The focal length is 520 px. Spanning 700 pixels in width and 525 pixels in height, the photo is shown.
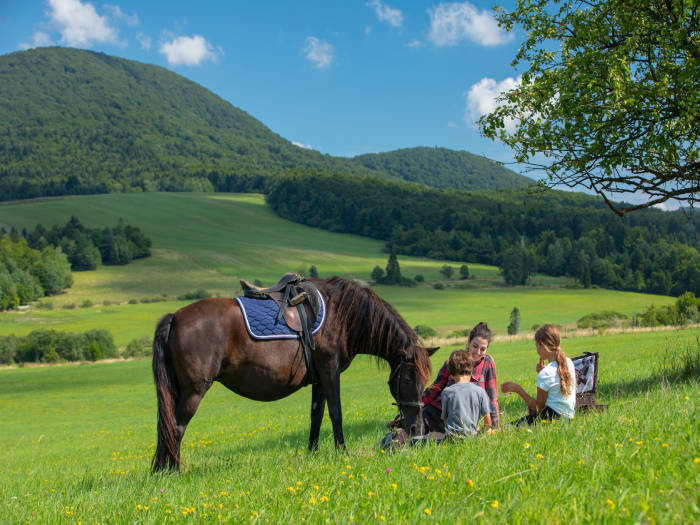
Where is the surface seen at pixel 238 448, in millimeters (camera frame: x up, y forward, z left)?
(-3642, 10164, 2183)

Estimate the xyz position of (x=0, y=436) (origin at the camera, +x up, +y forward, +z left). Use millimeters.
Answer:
(-6537, 19500, 13129)

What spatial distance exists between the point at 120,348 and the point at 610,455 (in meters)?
54.8

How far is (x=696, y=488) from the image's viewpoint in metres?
2.84

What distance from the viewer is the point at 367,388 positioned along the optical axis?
75.9 feet

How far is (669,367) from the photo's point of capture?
31.2 ft

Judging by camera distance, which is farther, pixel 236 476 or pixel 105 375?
pixel 105 375

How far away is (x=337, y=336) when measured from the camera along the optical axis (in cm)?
650

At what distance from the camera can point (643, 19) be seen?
29.1 ft

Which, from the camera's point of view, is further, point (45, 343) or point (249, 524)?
point (45, 343)

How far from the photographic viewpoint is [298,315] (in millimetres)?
6352

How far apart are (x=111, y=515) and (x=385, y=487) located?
1.96 metres

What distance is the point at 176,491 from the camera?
4.38 m

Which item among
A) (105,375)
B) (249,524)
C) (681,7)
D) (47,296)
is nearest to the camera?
(249,524)

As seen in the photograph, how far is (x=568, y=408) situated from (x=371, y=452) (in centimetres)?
232

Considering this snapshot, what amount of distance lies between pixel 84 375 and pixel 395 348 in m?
36.8

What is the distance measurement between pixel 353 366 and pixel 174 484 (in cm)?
2770

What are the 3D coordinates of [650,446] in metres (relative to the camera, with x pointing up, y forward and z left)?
(-1.31, 3.69, -2.14)

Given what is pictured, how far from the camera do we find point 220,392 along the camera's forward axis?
95.1ft

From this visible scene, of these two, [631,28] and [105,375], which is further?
[105,375]

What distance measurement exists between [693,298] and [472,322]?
78.6 ft

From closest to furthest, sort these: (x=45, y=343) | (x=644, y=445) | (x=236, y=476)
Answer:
(x=644, y=445) < (x=236, y=476) < (x=45, y=343)

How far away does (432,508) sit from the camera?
3.13m
